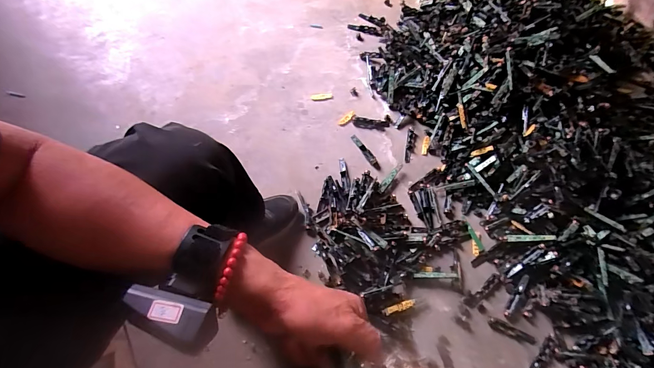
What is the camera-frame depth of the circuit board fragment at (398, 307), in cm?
74.0
